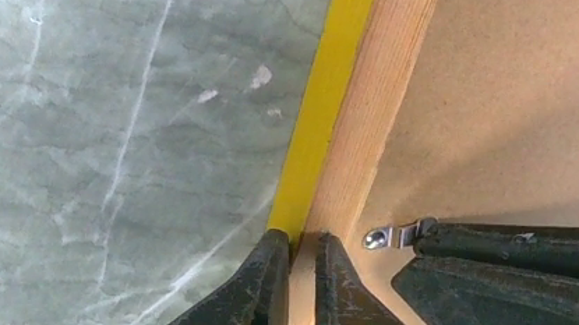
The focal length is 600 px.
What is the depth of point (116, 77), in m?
0.130
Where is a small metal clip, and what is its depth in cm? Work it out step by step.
Location: (395, 235)
Edges: (363, 243), (426, 230)
Apparent size = √((426 − 363)² + (243 − 230)²) = 64 px
True size ≈ 1.9 cm
Depth = focal length × true size ÷ apparent size = 600 × 1.9 ÷ 64 = 17.8 cm
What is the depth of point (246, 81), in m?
0.142
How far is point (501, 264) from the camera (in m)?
0.153
